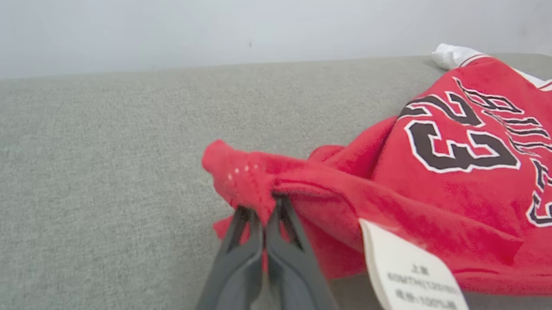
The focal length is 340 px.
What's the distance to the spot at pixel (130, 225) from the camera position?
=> roughly 176 millimeters
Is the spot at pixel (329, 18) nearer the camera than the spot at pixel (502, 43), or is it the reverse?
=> the spot at pixel (329, 18)
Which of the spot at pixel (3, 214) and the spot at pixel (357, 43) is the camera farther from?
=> the spot at pixel (357, 43)
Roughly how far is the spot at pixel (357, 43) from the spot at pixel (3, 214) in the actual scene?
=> roughly 669 millimeters
